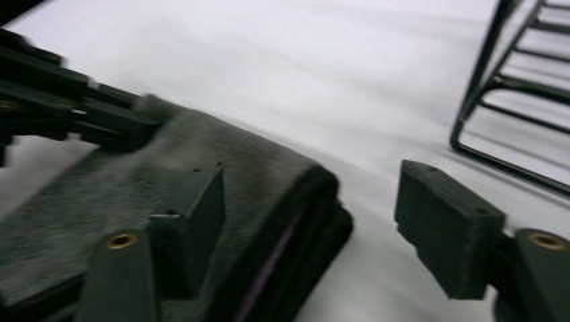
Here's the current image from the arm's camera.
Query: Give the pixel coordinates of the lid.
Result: No lid in view
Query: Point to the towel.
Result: (262, 175)
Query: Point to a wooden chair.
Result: No wooden chair visible
